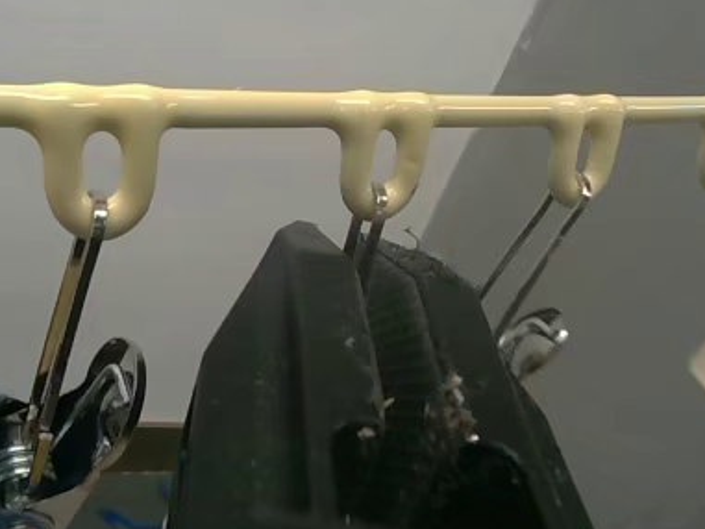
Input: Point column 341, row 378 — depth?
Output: 6.6 cm.
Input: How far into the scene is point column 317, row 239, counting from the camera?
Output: 8.6 cm.
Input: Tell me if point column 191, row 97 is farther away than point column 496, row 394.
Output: Yes.
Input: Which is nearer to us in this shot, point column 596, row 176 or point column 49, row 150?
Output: Point column 49, row 150.
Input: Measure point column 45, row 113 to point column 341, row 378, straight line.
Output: 5.3 cm.
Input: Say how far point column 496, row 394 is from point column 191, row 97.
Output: 5.6 cm.
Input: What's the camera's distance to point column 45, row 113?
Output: 8.8 cm.
